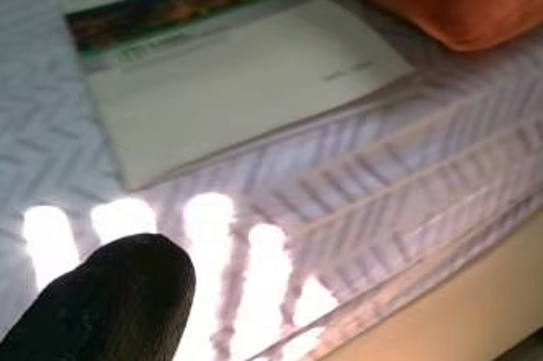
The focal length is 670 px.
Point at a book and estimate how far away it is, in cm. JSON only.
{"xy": [215, 61], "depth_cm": 49.5}
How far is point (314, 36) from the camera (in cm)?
49.9
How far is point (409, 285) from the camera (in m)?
0.535
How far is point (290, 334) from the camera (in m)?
0.477
